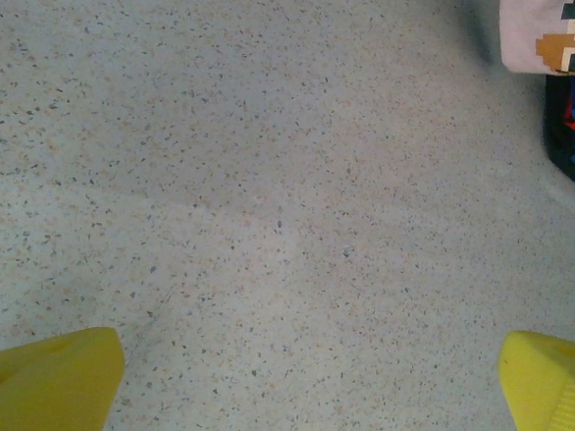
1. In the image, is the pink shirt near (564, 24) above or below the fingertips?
Above.
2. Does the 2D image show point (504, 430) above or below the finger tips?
Below.
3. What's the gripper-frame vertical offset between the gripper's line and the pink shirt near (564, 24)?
Up by 0.067 m.
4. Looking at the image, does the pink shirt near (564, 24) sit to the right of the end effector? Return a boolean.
True
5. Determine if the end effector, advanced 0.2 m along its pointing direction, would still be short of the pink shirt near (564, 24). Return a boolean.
True
